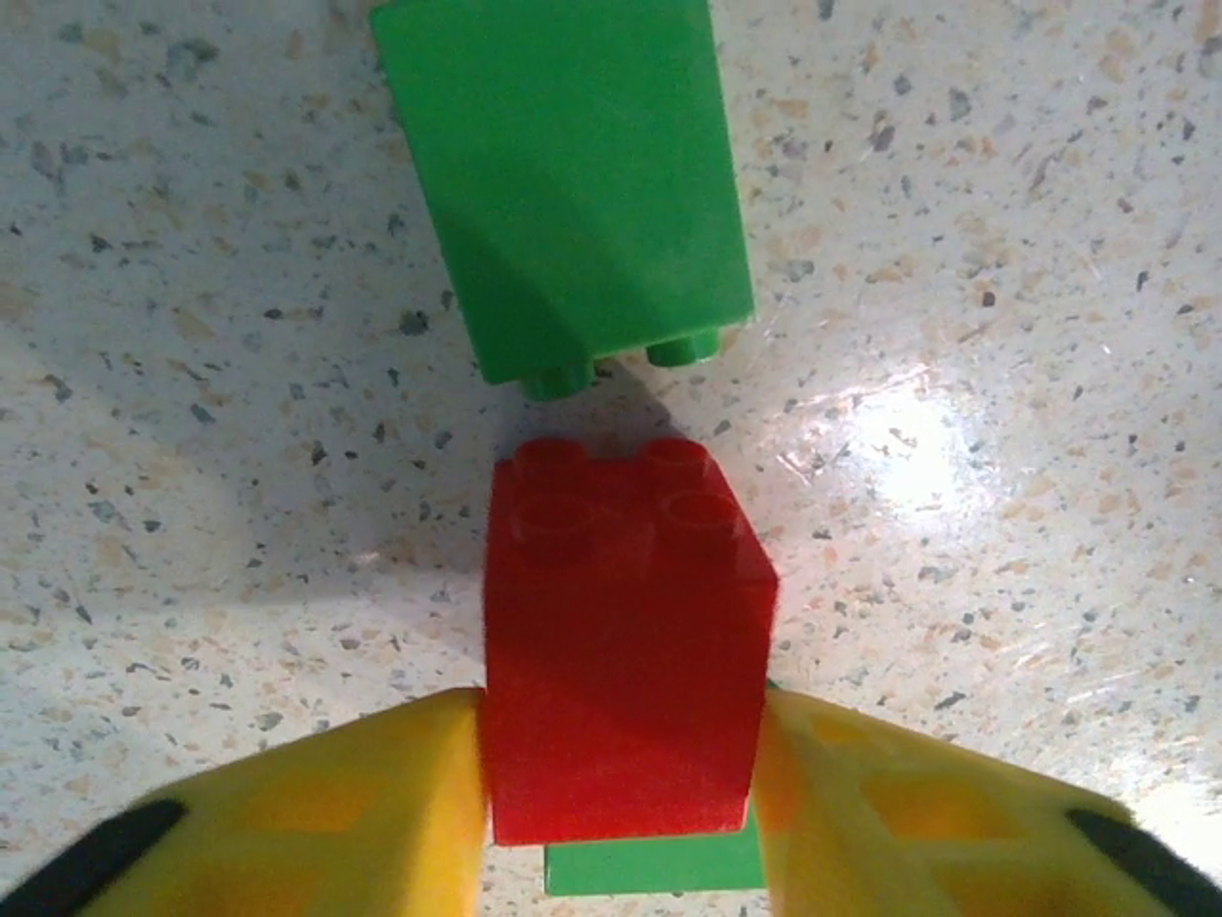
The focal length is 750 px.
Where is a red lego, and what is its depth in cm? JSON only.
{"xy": [621, 640], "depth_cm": 8.0}
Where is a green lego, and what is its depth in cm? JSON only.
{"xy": [573, 182], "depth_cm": 7.5}
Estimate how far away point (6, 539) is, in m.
0.10
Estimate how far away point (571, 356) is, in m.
0.08
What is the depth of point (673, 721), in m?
0.09
